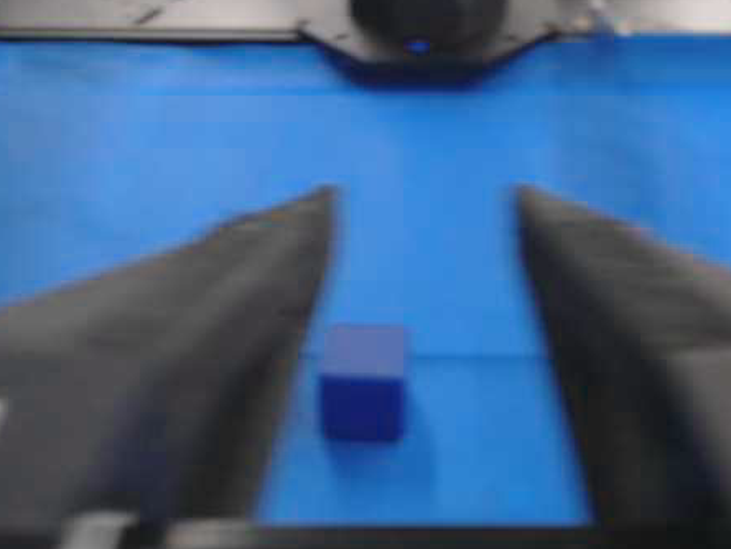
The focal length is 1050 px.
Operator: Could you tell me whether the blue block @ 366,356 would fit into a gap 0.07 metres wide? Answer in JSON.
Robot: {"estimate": true}
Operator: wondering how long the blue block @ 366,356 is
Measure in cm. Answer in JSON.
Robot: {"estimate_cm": 5.4}
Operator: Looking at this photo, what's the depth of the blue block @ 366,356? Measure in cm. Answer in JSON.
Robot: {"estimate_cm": 48.9}
